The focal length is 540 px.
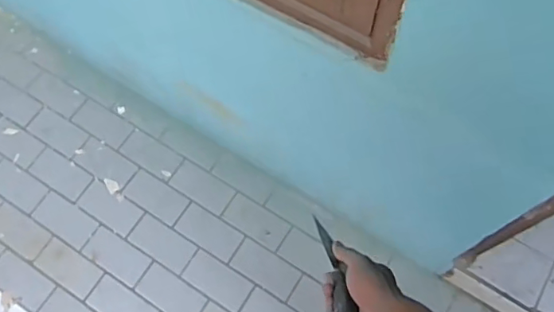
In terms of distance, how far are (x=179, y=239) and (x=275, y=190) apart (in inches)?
12.40

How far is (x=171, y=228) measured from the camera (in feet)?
5.340

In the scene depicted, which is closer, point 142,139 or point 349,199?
point 349,199

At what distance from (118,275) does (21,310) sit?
0.280 metres

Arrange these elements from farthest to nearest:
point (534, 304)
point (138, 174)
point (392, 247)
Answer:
1. point (138, 174)
2. point (392, 247)
3. point (534, 304)

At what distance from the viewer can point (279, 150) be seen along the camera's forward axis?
1.541 meters

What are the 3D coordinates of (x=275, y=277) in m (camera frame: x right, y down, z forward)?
(-0.006, 0.341, 1.557)

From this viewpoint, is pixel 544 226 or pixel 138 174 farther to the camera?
pixel 138 174

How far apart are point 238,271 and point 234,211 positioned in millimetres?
174

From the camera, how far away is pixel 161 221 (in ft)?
5.366

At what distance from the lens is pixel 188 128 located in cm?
173.2

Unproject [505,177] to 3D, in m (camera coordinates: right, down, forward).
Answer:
(0.399, 0.038, 0.959)

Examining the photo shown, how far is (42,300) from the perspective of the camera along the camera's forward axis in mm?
1560

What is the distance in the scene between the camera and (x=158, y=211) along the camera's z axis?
164.8cm

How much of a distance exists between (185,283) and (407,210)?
0.664 m

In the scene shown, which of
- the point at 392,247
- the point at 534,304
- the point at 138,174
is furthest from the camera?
the point at 138,174

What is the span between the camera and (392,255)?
1.538 m

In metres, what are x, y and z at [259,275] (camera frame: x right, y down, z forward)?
(-0.051, 0.338, 1.564)

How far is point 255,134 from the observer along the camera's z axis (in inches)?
60.81

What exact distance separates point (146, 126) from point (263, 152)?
410 millimetres

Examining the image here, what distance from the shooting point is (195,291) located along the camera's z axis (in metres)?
1.577

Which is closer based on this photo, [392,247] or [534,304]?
[534,304]

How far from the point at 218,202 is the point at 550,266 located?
915mm
